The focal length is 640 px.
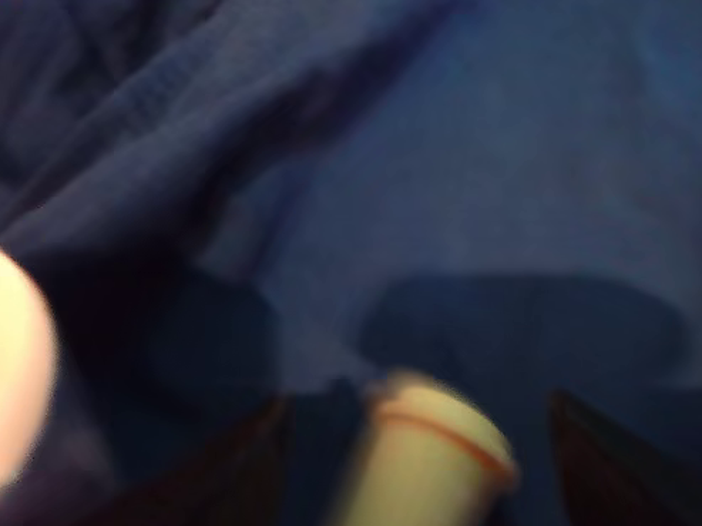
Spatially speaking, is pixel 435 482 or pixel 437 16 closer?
pixel 435 482

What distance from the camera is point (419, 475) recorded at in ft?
0.45

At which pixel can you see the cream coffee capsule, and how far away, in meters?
(410, 505), 0.134 meters

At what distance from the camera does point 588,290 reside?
0.20 meters

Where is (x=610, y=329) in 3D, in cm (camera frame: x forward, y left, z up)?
(18.7, -7.7, -2.0)

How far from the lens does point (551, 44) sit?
30.0cm

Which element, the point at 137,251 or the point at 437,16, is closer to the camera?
the point at 137,251

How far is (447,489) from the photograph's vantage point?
13.6 cm

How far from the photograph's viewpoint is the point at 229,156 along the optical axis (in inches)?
7.63

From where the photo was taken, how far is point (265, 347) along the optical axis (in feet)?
0.61

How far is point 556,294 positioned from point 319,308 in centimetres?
7.4

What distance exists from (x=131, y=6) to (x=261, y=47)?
9.1cm

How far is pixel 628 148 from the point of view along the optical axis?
0.801 ft

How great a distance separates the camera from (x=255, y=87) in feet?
0.67

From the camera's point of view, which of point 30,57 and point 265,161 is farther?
point 30,57

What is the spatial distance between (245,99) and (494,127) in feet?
0.36

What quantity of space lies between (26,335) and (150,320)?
3.38 inches

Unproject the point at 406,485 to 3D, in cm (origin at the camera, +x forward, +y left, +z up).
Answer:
(13.6, -1.2, -4.7)
